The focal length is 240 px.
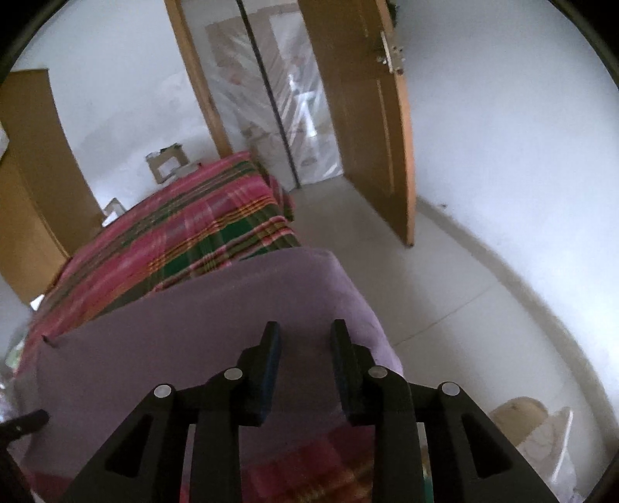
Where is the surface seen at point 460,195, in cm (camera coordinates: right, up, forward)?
(73.7, 34.2, 95.6)

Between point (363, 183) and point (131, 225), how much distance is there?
1346 mm

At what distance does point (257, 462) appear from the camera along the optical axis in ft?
0.289

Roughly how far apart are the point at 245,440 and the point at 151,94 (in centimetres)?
163.7

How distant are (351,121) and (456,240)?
0.878 m

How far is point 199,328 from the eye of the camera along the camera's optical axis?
0.139 meters

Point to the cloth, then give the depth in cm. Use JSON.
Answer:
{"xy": [201, 329], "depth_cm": 13.8}

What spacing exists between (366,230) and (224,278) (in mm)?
1244

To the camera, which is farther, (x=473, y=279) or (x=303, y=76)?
(x=303, y=76)

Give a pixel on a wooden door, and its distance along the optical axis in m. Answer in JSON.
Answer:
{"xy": [363, 115], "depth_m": 0.996}

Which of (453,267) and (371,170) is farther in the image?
(371,170)

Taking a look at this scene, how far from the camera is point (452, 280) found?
930mm

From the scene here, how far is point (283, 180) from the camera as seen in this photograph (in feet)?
6.052

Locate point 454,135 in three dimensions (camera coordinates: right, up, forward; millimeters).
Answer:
(650, 581, 803)

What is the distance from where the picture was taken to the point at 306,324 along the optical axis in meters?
0.135

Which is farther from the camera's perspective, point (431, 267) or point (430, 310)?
point (431, 267)

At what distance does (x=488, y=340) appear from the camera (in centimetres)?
69.1

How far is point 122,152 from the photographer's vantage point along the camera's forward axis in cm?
104.6

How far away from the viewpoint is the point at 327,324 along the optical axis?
0.135 m
